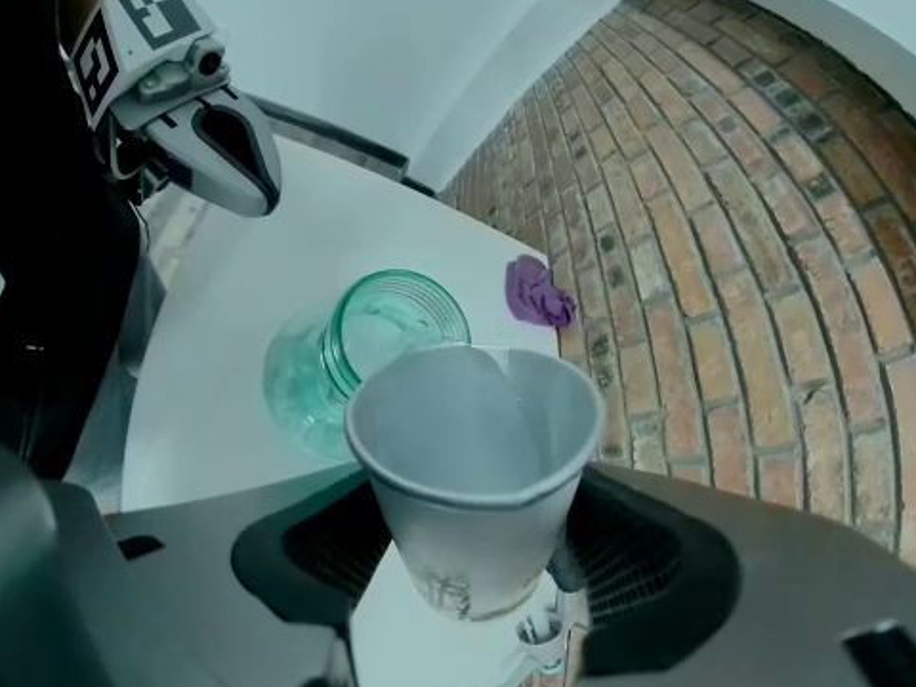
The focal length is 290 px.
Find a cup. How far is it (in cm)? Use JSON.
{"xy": [474, 443], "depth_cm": 10.1}
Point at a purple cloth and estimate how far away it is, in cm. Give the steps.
Pixel: (533, 298)
Edge pixels: (507, 264), (560, 327)
Apparent size = √((560 − 507)² + (327 − 264)²) = 82 px
Physical size ≈ 15.6 cm
Depth = focal length × physical size / apparent size = 290 × 15.6 / 82 = 55.2 cm
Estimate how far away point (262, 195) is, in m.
0.168
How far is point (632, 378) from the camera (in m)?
0.418
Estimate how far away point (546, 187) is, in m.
0.711
